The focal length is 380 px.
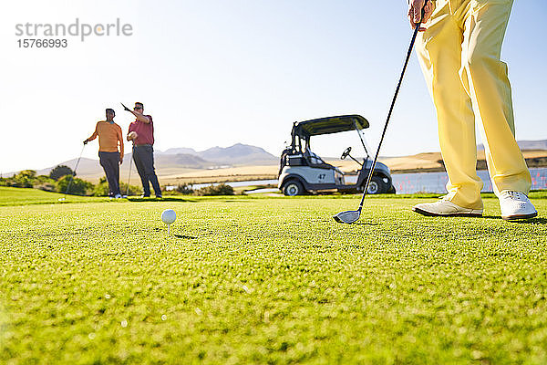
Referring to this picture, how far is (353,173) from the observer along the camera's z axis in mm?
11578

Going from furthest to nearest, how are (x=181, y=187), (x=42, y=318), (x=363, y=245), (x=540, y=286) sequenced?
(x=181, y=187) → (x=363, y=245) → (x=540, y=286) → (x=42, y=318)

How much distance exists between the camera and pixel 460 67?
2.56m

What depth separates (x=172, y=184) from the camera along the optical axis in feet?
62.0

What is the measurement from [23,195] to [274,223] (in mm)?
11050

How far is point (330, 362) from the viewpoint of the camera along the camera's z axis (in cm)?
60

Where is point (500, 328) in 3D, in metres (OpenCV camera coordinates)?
(0.43, 0.28, 0.71)

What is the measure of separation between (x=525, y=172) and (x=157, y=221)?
2.33 metres

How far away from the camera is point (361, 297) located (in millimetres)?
883

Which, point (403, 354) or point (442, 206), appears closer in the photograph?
point (403, 354)

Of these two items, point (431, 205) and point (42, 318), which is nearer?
point (42, 318)

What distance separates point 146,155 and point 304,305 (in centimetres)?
767

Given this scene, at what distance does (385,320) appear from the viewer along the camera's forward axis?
75 cm

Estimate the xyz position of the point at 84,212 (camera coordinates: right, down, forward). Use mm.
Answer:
(-1693, 265, 3373)

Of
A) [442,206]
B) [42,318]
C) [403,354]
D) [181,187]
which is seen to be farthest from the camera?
[181,187]

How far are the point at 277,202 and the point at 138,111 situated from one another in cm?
447

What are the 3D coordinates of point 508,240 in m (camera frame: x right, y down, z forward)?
(0.96, 0.24, 1.54)

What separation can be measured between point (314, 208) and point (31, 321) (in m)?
2.86

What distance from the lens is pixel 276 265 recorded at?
3.76ft

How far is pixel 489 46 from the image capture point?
2.26 metres

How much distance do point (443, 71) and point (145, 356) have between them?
105 inches

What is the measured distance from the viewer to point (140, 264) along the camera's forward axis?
1184 mm

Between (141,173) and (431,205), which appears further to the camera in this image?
(141,173)
